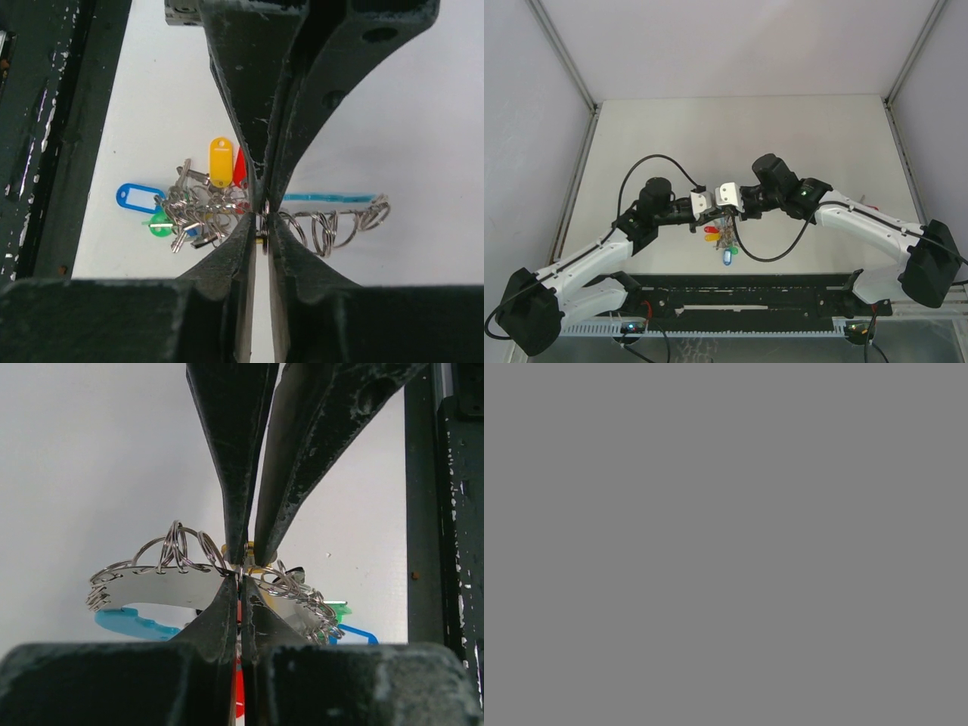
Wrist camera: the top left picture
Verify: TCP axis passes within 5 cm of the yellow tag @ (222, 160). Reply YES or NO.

NO

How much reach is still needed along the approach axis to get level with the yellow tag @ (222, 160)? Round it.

0.14 m forward.

